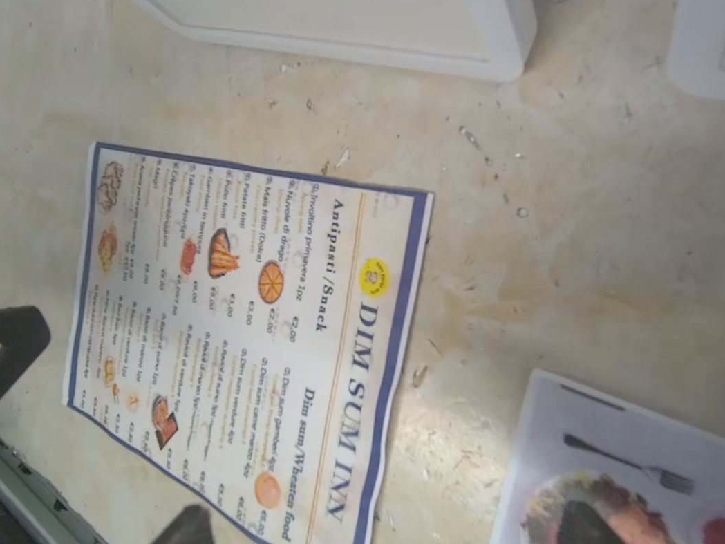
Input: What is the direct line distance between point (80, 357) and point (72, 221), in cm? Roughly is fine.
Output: Roughly 7 cm
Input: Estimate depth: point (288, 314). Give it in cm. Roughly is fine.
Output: Roughly 19 cm
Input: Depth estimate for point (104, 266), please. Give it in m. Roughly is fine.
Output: Roughly 0.26 m
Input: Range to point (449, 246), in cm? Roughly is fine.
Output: Roughly 15 cm
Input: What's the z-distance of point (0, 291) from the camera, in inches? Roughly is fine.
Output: Roughly 13 in
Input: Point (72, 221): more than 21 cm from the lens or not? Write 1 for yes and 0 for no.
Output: 1
